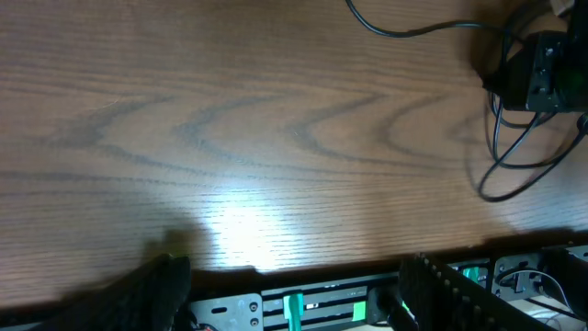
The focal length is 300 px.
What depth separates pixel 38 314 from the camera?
0.291 m

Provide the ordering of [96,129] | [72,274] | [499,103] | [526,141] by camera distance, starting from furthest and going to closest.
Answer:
[526,141] → [499,103] → [72,274] → [96,129]

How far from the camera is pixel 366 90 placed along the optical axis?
324 mm

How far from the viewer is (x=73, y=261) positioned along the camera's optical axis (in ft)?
0.961

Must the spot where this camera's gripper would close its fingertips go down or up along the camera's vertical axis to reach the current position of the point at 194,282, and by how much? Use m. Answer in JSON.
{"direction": "down", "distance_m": 0.094}

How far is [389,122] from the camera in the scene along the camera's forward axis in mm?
338

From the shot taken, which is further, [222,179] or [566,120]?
[566,120]

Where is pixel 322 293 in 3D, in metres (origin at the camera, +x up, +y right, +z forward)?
(-0.147, 0.030, 0.344)

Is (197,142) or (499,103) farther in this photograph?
(499,103)

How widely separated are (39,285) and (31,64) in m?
0.209

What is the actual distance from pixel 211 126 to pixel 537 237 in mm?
477

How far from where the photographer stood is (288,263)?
34.7 cm

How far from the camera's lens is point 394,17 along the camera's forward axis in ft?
1.031

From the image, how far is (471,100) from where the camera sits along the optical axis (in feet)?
1.171

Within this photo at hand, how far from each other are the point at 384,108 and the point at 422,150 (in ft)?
0.236

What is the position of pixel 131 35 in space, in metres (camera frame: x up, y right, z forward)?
(0.117, -0.147, 0.264)

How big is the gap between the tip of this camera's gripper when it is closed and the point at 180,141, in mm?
234

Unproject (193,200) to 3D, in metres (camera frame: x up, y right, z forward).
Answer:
(-0.036, -0.106, 0.307)

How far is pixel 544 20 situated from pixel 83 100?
51.3 cm

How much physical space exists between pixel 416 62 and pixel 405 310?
0.279 m

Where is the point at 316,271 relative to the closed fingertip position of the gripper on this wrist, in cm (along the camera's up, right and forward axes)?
(-9.3, 2.5, 26.3)

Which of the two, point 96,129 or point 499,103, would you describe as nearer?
point 96,129

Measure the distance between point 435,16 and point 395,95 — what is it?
95mm

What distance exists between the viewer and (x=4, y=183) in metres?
0.266

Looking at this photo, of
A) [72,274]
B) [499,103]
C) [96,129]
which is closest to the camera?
[96,129]

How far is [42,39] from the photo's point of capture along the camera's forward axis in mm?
250

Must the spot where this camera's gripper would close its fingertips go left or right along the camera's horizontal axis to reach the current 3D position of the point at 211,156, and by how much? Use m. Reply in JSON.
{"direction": "left", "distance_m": 0.084}
